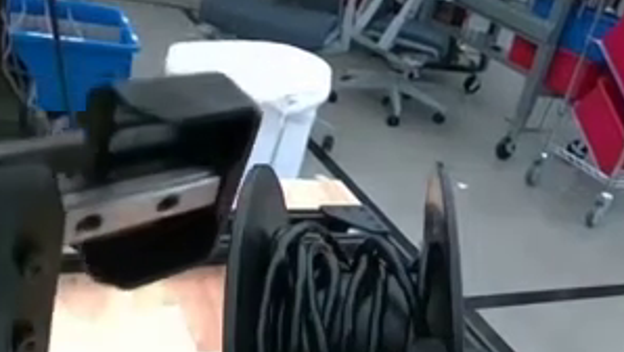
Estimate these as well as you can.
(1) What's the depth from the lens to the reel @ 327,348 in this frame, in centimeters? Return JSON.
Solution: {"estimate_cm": 11.1}
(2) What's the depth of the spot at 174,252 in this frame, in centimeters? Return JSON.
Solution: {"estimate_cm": 18.3}
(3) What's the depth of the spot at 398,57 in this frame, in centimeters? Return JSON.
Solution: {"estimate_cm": 361.0}
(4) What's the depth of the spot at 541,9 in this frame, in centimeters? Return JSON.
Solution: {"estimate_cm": 350.9}
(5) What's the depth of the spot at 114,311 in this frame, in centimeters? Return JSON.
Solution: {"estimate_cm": 55.5}
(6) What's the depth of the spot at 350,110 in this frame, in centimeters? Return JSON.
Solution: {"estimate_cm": 360.8}
